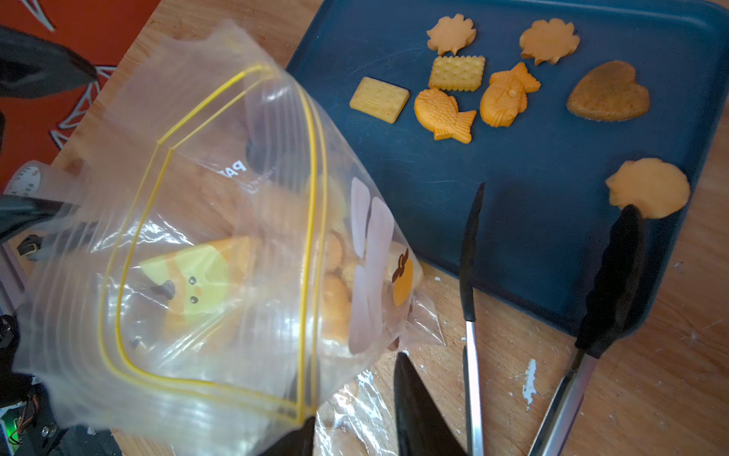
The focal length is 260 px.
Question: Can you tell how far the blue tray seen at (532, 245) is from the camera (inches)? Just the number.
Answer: 8.0

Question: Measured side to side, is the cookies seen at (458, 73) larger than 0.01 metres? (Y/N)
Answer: Y.

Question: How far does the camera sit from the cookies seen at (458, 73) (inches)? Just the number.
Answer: 9.7

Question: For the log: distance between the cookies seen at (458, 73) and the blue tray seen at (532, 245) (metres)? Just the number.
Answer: 0.163

